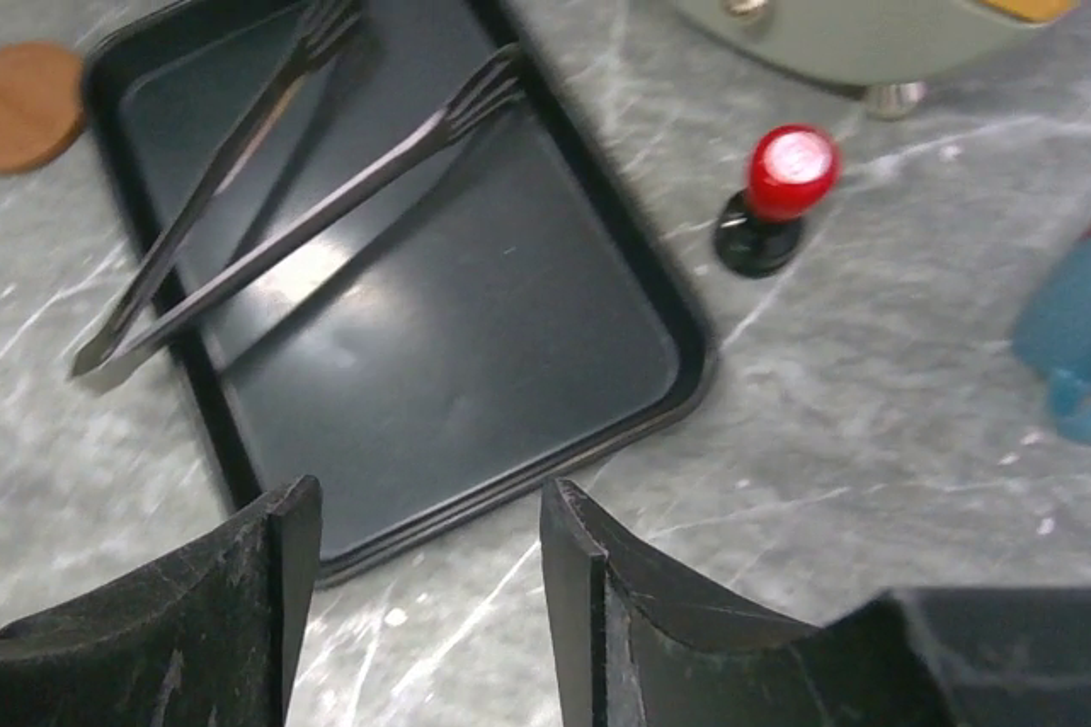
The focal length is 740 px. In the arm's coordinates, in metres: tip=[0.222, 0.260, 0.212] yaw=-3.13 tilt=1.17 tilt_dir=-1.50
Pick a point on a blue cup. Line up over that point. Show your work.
Blue cup: pixel (1088, 336)
Where the gripper would land: (500, 571)
Offset right in the picture ≈ 0.235 m
Offset up in the picture ≈ 0.084 m
Picture right, in the arm's axes = (cos(yaw), sin(yaw)) = (cos(-3.13), sin(-3.13)) = (-1.000, -0.012)
Picture up, in the arm's axes = (-sin(yaw), cos(yaw)) = (0.012, -1.000)
Move = offset right * picture right + offset up * picture up = 0.235 * (-1.000, -0.012) + 0.084 * (0.012, -1.000) = (-0.234, -0.087) m
Goal = tip + move = (0.222, 0.260) + (-0.234, -0.087) = (-0.012, 0.173) m
Length of the move = sqrt((-0.234)^2 + (-0.087)^2) = 0.250 m
Already lined up (within 0.02 m)? 0.250 >= 0.02, so no
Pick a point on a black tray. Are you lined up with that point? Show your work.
Black tray: pixel (472, 341)
Where the gripper would land: (500, 571)
Offset right in the picture ≈ -0.013 m
Offset up in the picture ≈ 0.113 m
Picture right, in the arm's axes = (cos(yaw), sin(yaw)) = (cos(-3.13), sin(-3.13)) = (-1.000, -0.012)
Picture up, in the arm's axes = (-sin(yaw), cos(yaw)) = (0.012, -1.000)
Move = offset right * picture right + offset up * picture up = -0.013 * (-1.000, -0.012) + 0.113 * (0.012, -1.000) = (0.014, -0.113) m
Goal = tip + move = (0.222, 0.260) + (0.014, -0.113) = (0.236, 0.147) m
Length of the move = sqrt(0.014^2 + (-0.113)^2) = 0.114 m
Lined up (within 0.02 m)? 0.114 >= 0.02, so no
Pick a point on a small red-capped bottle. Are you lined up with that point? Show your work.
Small red-capped bottle: pixel (792, 171)
Where the gripper would land: (500, 571)
Offset right in the picture ≈ 0.125 m
Offset up in the picture ≈ 0.153 m
Picture right, in the arm's axes = (cos(yaw), sin(yaw)) = (cos(-3.13), sin(-3.13)) = (-1.000, -0.012)
Picture up, in the arm's axes = (-sin(yaw), cos(yaw)) = (0.012, -1.000)
Move = offset right * picture right + offset up * picture up = 0.125 * (-1.000, -0.012) + 0.153 * (0.012, -1.000) = (-0.123, -0.154) m
Goal = tip + move = (0.222, 0.260) + (-0.123, -0.154) = (0.099, 0.106) m
Length of the move = sqrt((-0.123)^2 + (-0.154)^2) = 0.197 m
Lined up (within 0.02 m)? 0.197 >= 0.02, so no
